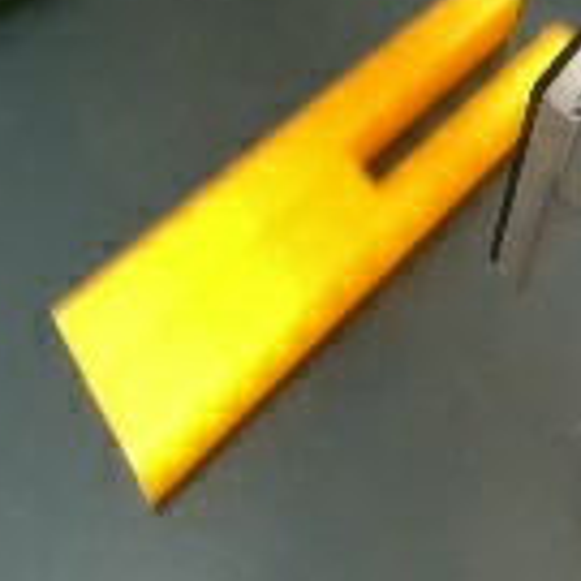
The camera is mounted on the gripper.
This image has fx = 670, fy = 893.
Distance of the bar at (294, 238) from the lens? A rough figure will do. Estimated at 16 centimetres.
Give me the depth of pixel (40, 466). A rough figure will do. It's 16 centimetres away.
Of pixel (264, 40) and pixel (479, 174), which is a longer way from the camera? Pixel (264, 40) is the more distant one.
Let me know the depth of pixel (58, 436). A rough figure will do. Estimated at 16 centimetres.
What distance separates pixel (342, 303) from the camera? A rough figure will do. Estimated at 16 centimetres.
Straight-line distance, the bar at (294, 238) to pixel (40, 466)? A rough figure will do. I get 7 centimetres.
